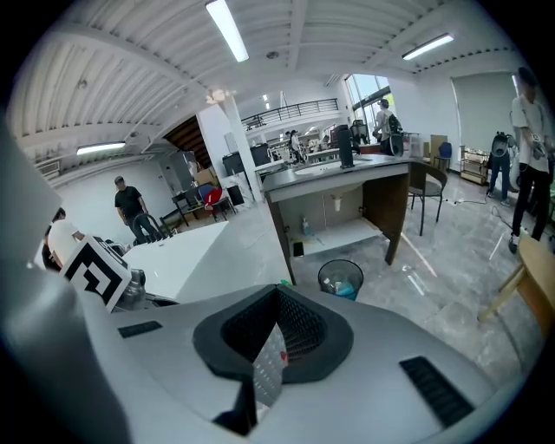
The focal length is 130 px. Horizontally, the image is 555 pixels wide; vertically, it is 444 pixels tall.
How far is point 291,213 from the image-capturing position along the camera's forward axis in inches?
41.50

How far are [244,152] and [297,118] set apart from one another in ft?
11.978

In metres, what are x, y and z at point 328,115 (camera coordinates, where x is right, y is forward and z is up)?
(2.177, 4.386, 4.446)

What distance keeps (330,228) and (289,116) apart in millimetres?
5671

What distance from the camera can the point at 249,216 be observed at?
247.5cm

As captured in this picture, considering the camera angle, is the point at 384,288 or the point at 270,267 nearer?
the point at 384,288

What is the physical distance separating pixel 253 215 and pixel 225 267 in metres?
1.776

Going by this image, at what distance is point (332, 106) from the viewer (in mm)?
4285

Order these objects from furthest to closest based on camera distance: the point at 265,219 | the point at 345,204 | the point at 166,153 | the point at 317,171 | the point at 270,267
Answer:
the point at 166,153
the point at 265,219
the point at 270,267
the point at 345,204
the point at 317,171

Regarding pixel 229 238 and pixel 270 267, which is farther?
pixel 270 267

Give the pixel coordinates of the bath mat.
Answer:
[267, 368]

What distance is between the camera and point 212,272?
1.934ft

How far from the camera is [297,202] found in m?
1.013

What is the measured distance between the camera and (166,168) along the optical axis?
3925 millimetres

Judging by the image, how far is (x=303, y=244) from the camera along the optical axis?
97.1 cm

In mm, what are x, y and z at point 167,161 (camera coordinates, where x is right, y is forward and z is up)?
(-4121, 3839, 2264)

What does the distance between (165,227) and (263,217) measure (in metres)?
1.527

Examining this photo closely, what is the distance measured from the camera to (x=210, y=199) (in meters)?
2.499
